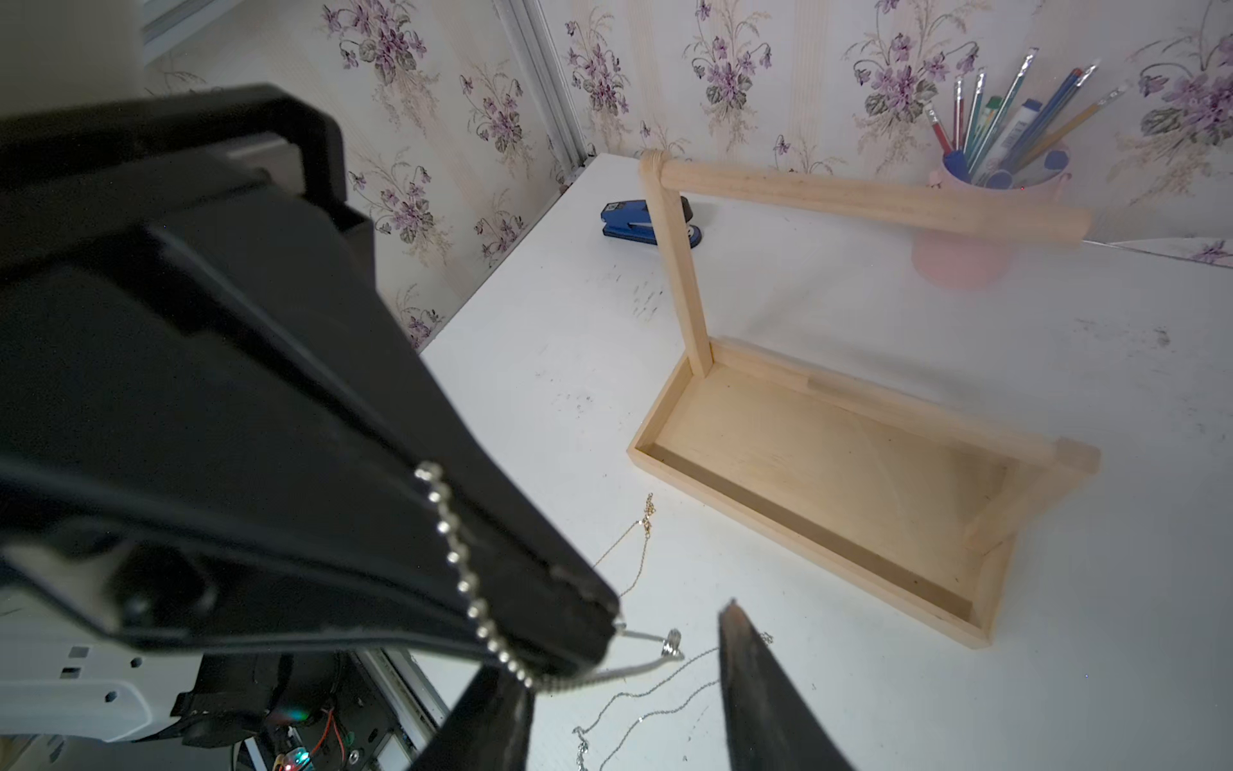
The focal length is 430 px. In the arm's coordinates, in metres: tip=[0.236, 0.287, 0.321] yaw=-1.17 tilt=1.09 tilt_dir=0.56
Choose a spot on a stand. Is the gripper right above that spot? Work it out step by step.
Stand: pixel (686, 288)
Going straight down, the gripper lands at: (623, 629)
Offset right in the image ≈ 0.006 m
Offset up in the image ≈ 0.270 m
Image right, in the arm's axes = (cos(yaw), sin(yaw)) = (cos(-1.17), sin(-1.17)) = (0.390, -0.921)
Image up, in the arm's axes = (-sin(yaw), cos(yaw)) = (0.921, 0.390)
Move = offset right * image right + offset up * image up = 0.006 * (0.390, -0.921) + 0.270 * (0.921, 0.390) = (0.251, 0.100) m
Target = tip + move = (0.236, 0.287) + (0.251, 0.100) = (0.487, 0.387) m
Length of the move = sqrt(0.251^2 + 0.100^2) = 0.270 m
Lined up (within 0.02 m)? 0.270 >= 0.02, so no
